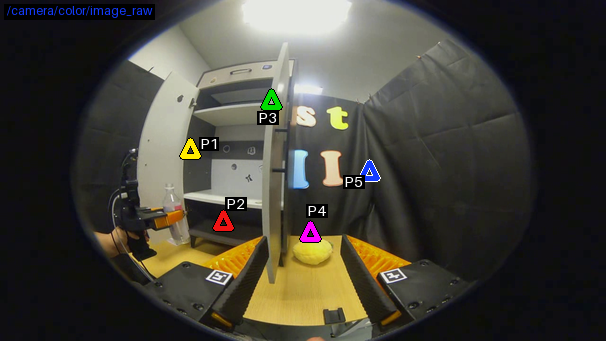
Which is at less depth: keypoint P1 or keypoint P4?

keypoint P1

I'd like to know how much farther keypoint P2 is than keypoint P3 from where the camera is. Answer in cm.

45.2 centimeters

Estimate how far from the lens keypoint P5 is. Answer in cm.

112.9 centimeters

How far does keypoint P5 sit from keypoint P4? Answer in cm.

72.9 centimeters

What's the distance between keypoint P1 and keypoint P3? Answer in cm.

60.7 centimeters

